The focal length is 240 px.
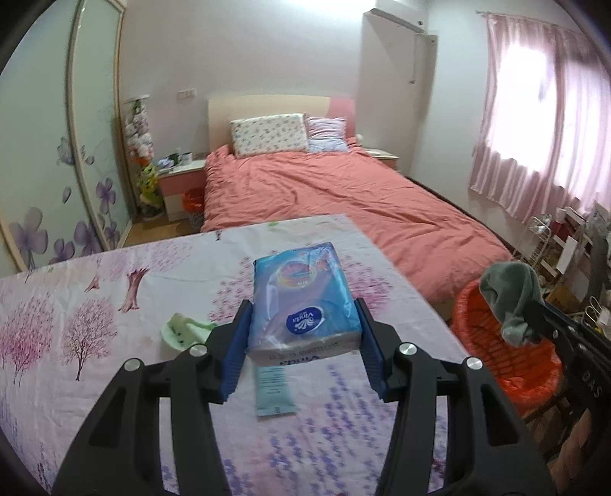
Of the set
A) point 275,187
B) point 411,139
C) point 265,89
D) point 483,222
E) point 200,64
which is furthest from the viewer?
point 411,139

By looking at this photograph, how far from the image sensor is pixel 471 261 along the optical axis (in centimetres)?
81.7

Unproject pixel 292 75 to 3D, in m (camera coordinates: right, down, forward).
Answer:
(-0.111, -1.657, 1.801)

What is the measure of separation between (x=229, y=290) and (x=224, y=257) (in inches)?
3.13

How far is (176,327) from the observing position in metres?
0.224

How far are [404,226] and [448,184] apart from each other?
203.1 cm

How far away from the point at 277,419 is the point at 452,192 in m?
3.002

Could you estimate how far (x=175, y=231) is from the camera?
1.725m

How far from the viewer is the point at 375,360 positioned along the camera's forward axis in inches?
2.96

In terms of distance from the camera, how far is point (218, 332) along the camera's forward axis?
0.279 feet

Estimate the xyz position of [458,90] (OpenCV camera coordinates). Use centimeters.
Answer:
(180.4, -185.2, 183.0)

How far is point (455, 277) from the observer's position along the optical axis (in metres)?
0.742

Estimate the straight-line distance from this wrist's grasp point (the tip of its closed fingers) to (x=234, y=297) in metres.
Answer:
0.203

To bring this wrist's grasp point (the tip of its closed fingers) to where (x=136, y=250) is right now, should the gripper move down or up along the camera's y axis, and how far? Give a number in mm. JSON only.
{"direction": "up", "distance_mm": 31}

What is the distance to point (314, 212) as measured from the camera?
1.081 metres

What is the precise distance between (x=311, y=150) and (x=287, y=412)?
2.078 meters

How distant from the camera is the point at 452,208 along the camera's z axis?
128.9cm

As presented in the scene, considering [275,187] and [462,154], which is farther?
[462,154]

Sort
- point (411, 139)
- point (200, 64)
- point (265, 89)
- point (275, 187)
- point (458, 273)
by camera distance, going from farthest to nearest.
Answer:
point (411, 139)
point (265, 89)
point (200, 64)
point (275, 187)
point (458, 273)

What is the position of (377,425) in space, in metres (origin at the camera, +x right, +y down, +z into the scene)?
(0.074, 0.179, 0.179)

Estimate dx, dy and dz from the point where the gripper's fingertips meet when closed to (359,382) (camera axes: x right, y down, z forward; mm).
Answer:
(60, 110, 89)

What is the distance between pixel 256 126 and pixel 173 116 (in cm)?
79.9

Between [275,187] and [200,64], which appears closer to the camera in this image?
[275,187]

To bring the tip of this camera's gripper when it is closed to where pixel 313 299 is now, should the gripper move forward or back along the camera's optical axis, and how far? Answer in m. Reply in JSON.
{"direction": "back", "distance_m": 0.023}

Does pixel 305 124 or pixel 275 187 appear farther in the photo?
pixel 305 124

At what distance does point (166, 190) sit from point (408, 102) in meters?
2.883

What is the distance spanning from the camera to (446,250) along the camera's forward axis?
86.6 centimetres
